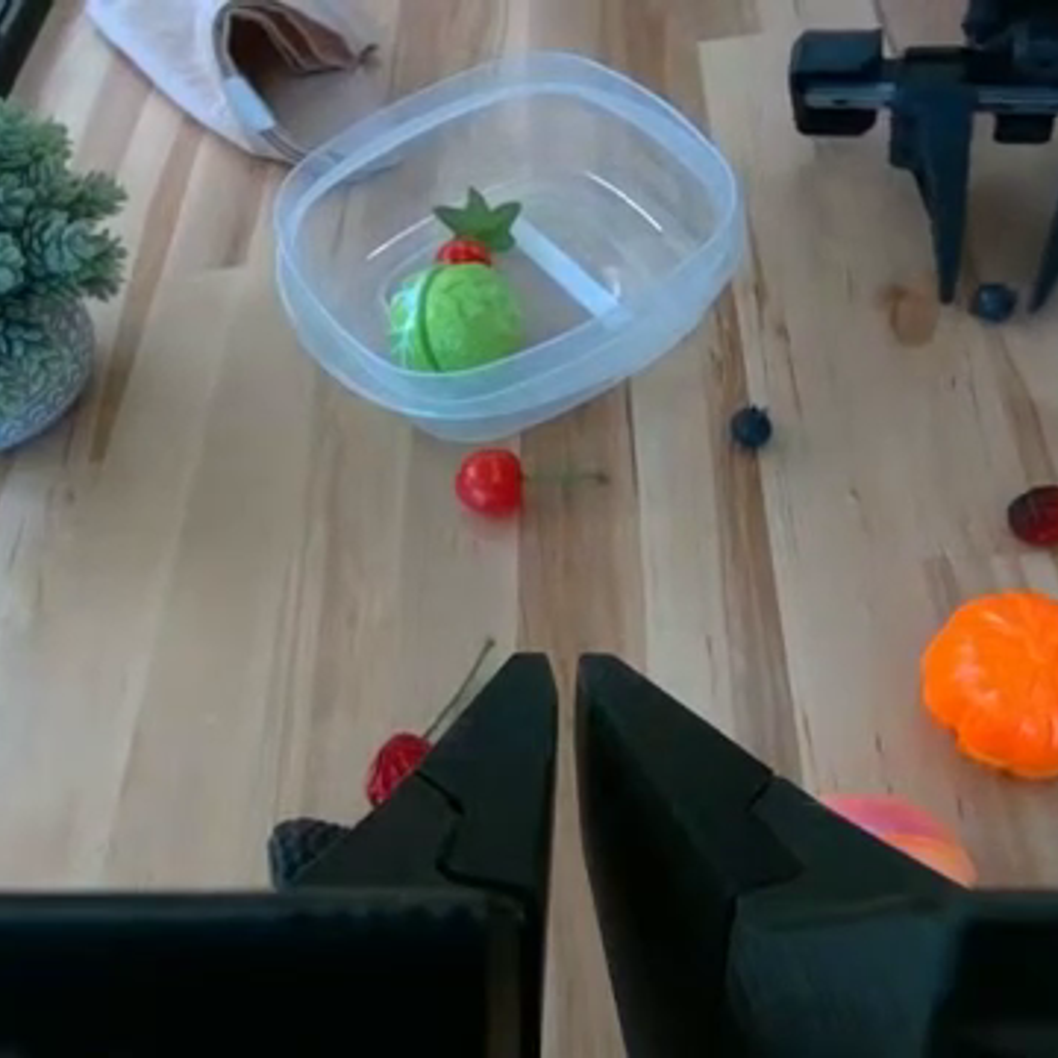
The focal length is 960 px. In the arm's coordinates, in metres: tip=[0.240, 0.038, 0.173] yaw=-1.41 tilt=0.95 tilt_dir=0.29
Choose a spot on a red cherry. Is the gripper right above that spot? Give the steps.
Red cherry: at (486, 483)
Where the gripper would land: (654, 980)
Offset right in the picture ≈ -0.043 m
Offset up in the picture ≈ 0.164 m
Picture right, in the arm's axes = (cos(yaw), sin(yaw)) = (cos(-1.41), sin(-1.41)) = (0.160, -0.987)
Picture up, in the arm's axes = (-sin(yaw), cos(yaw)) = (0.987, 0.160)
Move = offset right × picture right + offset up × picture up = -0.043 × (0.160, -0.987) + 0.164 × (0.987, 0.160) = (0.155, 0.069) m
Target = tip + move = (0.240, 0.038) + (0.155, 0.069) = (0.395, 0.107) m
Length of the move = √(0.155² + 0.069²) = 0.170 m
Lined up (within 0.02 m)? 0.170 ≥ 0.02, so no
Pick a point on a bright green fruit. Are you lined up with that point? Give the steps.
Bright green fruit: at (445, 318)
Where the gripper would land: (654, 980)
Offset right in the picture ≈ -0.054 m
Offset up in the picture ≈ 0.223 m
Picture right, in the arm's axes = (cos(yaw), sin(yaw)) = (cos(-1.41), sin(-1.41)) = (0.160, -0.987)
Picture up, in the arm's axes = (-sin(yaw), cos(yaw)) = (0.987, 0.160)
Move = offset right × picture right + offset up × picture up = -0.054 × (0.160, -0.987) + 0.223 × (0.987, 0.160) = (0.211, 0.089) m
Target = tip + move = (0.240, 0.038) + (0.211, 0.089) = (0.451, 0.127) m
Length of the move = √(0.211² + 0.089²) = 0.229 m
Lined up (within 0.02 m)? 0.229 ≥ 0.02, so no
